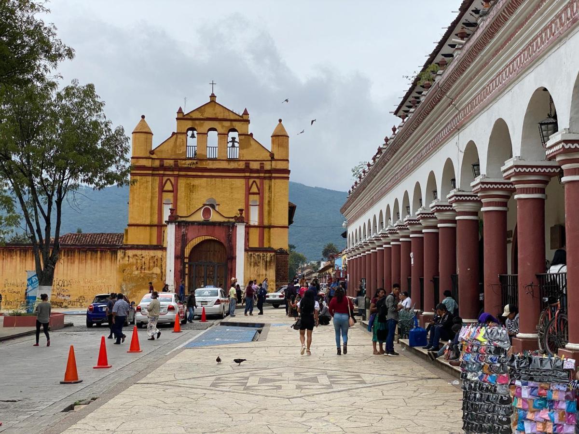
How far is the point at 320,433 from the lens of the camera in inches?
315

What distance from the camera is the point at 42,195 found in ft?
94.2

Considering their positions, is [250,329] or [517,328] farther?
[250,329]

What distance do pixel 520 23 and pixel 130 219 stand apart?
4134cm

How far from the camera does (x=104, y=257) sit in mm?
43562

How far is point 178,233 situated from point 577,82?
116 ft

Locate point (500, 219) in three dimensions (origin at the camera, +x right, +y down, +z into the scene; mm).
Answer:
(4132, 52, 14461)

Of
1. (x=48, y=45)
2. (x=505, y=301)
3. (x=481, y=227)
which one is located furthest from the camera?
(x=481, y=227)

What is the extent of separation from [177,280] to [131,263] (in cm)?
302

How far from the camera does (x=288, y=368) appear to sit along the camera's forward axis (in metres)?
14.1

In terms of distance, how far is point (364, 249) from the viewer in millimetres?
36281

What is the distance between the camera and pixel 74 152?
27062 mm

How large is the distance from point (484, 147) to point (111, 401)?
28.2ft

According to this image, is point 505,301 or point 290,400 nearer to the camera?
point 290,400

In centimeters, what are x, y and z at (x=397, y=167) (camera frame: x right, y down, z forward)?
(374, -173, 2556)

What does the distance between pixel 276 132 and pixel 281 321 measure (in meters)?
24.3

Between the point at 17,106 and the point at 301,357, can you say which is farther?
the point at 17,106

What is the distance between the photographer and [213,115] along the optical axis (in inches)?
2018

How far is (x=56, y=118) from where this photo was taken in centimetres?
2742

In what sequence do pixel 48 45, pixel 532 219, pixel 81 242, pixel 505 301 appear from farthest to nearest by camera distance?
pixel 81 242, pixel 48 45, pixel 505 301, pixel 532 219

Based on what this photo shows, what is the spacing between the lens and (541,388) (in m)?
6.56

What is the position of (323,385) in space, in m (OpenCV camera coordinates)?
(0.55, 2.68, 11.73)

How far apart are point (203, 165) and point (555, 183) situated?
36.7 m
